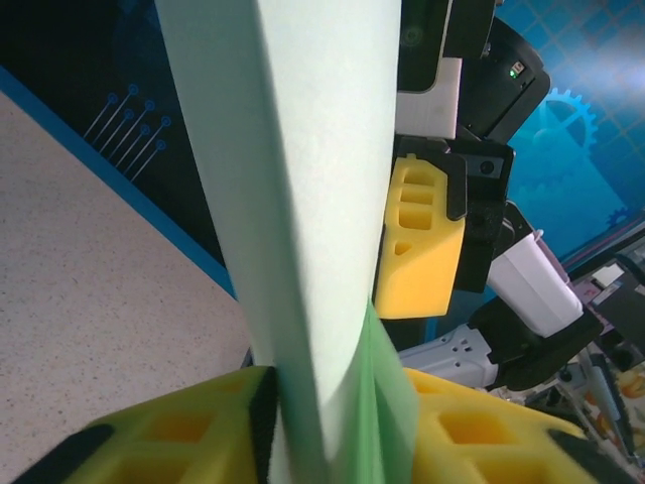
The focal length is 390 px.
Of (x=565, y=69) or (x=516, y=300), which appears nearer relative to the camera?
(x=516, y=300)

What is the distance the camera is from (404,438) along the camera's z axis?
0.064 m

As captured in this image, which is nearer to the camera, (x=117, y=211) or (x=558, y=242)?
(x=117, y=211)

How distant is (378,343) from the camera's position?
8.9 centimetres

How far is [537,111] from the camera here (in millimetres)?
611

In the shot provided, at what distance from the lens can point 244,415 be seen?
0.217 feet

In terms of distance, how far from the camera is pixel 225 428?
0.063 metres

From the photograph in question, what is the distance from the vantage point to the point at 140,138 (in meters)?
0.703

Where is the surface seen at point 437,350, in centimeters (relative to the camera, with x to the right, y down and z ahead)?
(12.7, 11.9, 42.9)

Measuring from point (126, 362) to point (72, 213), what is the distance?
24.0cm

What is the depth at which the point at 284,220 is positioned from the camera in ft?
0.210

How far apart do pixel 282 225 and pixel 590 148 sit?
2.374 feet

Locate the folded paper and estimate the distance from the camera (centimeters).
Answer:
[303, 202], 6.5 centimeters

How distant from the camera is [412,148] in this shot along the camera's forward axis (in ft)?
0.506

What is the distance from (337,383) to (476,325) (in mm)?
410

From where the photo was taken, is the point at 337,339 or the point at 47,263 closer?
the point at 337,339

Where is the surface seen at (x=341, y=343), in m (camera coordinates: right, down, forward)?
(0.004, 0.020, 0.079)

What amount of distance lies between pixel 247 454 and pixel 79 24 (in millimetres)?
804
